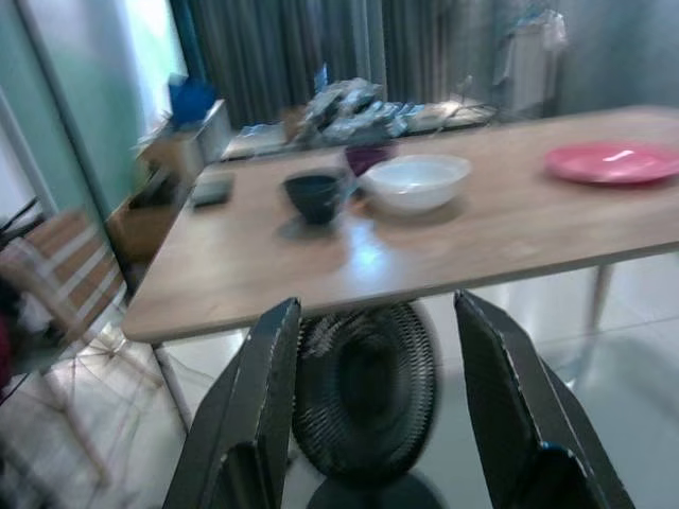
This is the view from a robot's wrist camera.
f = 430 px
Question: the depth at the surface at (370, 424)?
Answer: I'd say 735 mm.

Question: Let me check the distance from the surface at (285, 329) to the purple cup at (366, 158).
Answer: roughly 881 mm

Question: What's the camera depth reading for the surface at (255, 413)?
Answer: The depth is 69 mm.

Question: How far is the surface at (285, 329) from where the picture was taken?
Answer: The camera is 92 mm from the surface at (285, 329).

